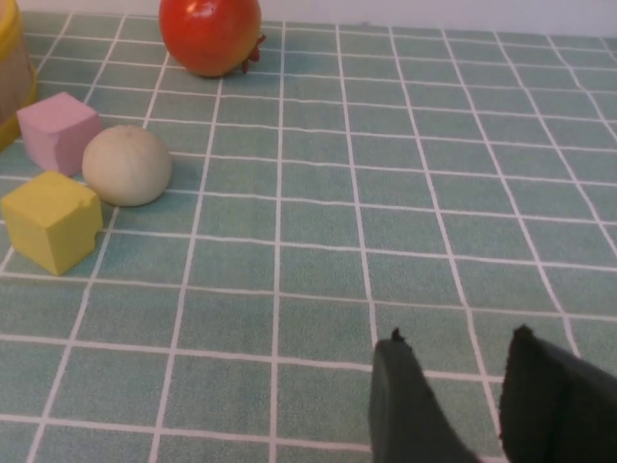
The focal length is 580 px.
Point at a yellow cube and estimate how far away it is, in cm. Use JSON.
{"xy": [52, 211], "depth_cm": 29.4}
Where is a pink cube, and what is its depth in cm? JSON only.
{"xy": [60, 124], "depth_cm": 35.1}
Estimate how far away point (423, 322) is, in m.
0.294
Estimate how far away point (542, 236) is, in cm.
34.3
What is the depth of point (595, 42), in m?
0.537
